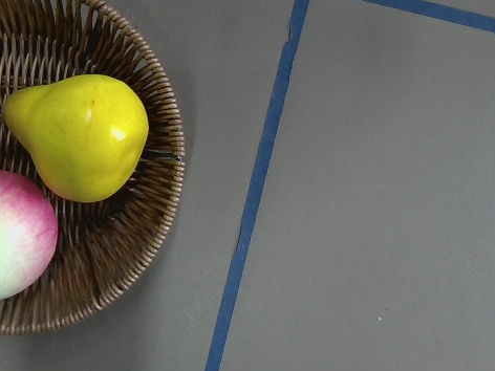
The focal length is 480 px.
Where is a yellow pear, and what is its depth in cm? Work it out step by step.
Location: (81, 125)
Edge pixels: (54, 83), (121, 185)
Size in pixels = √((121 − 54)² + (185 − 83)²) = 122 px
Physical size ≈ 7.1 cm
Depth = focal length × physical size ÷ size in pixels = 480 × 7.1 ÷ 122 = 27.9 cm
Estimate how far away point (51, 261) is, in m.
0.335
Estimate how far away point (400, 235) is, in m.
0.354
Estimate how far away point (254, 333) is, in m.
0.358
